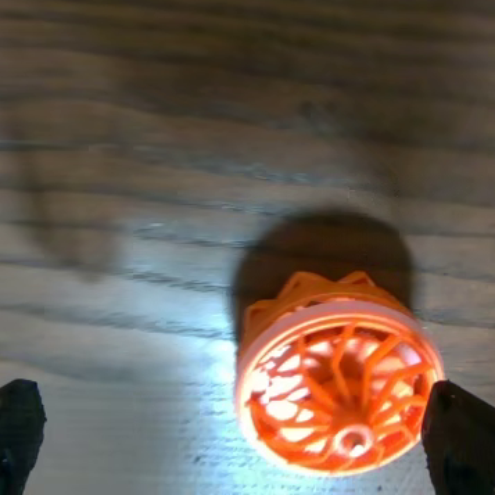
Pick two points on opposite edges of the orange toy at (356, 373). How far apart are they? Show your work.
Physical size ≈ 4.8 cm
Endpoints: (237, 373), (443, 373)
Size in pixels = 443 − 237 = 206 px
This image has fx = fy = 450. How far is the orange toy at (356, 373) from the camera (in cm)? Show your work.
Distance = focal length × physical size ÷ size in pixels = 450 × 4.8 ÷ 206 = 10.5 cm
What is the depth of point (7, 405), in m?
0.08
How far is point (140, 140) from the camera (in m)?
0.11
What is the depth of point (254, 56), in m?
0.10
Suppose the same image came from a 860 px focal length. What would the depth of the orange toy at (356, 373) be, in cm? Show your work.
Distance = focal length × physical size ÷ size in pixels = 860 × 4.8 ÷ 206 = 20.0 cm
